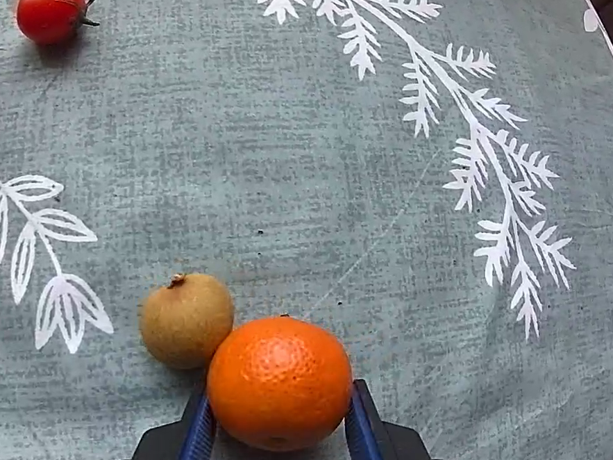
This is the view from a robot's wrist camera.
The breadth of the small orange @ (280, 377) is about 36 mm.
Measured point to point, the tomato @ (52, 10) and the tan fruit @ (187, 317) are 123 mm apart.
